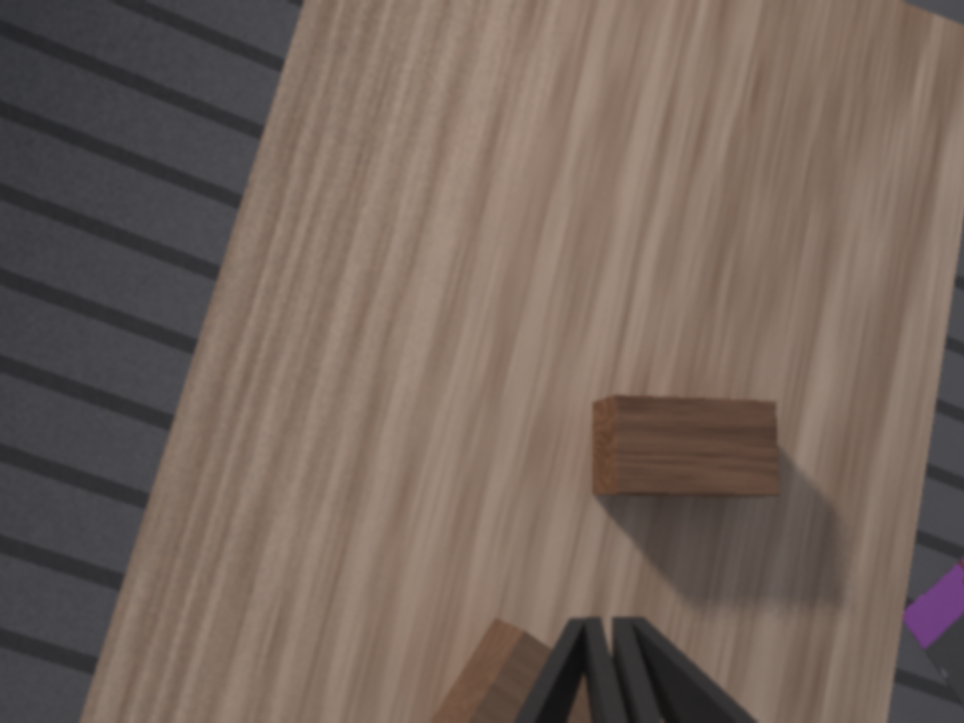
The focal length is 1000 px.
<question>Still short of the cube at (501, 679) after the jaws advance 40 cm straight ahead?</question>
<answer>No.</answer>
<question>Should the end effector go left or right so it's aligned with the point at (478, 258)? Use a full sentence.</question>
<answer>For alignment with the point at (478, 258), the direction of travel is left.</answer>
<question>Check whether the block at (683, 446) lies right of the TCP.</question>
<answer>Yes.</answer>
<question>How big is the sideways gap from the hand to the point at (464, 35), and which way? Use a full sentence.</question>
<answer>To be in line with the point at (464, 35), the fingertips should slide 2 cm to the left.</answer>
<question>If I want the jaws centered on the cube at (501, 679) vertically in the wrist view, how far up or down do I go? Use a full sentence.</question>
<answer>In the eye-in-hand camera, the up/down gap between the gripper's aim and the cube at (501, 679) is 10 cm down.</answer>
